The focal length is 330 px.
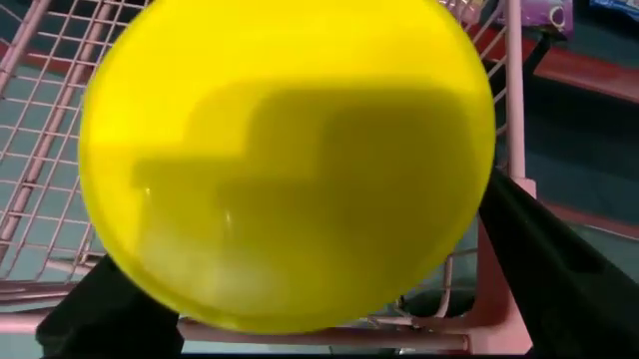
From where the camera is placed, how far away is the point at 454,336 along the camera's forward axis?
0.447ft

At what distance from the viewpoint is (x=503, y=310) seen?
0.14 meters

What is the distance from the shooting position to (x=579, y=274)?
0.254 feet

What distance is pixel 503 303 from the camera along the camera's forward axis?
0.467ft

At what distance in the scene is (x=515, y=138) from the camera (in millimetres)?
162

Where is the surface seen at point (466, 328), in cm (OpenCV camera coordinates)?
(6.3, 6.3, 14.0)

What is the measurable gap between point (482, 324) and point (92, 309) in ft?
0.47

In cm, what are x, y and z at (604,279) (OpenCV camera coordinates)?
(6.7, 2.3, 7.6)

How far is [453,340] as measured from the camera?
0.442 ft

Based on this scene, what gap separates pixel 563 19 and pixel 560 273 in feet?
1.72

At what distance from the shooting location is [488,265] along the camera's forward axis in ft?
0.50

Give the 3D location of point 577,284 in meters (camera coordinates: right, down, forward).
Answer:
(0.059, 0.023, 0.075)

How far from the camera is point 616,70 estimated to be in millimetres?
463

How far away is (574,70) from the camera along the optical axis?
47.2cm
